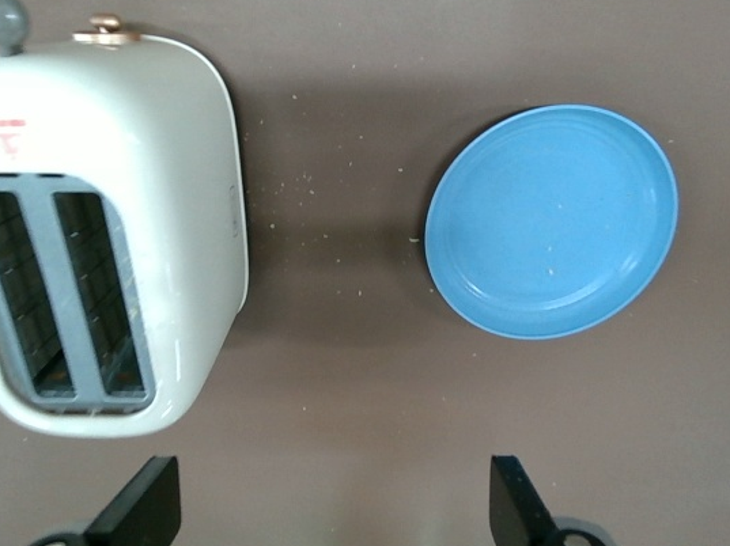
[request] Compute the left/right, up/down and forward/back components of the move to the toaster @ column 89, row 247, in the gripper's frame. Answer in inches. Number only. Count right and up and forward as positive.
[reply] [-5.7, 2.4, 5.2]
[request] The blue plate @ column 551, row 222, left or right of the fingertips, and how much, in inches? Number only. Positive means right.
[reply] 6.2
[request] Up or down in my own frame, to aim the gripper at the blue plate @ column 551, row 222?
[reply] up
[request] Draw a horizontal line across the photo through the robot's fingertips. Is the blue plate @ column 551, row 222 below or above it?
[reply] above
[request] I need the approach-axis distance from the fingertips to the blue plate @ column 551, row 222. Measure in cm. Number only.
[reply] 27.5
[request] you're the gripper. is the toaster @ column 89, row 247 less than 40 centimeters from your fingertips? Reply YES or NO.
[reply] YES
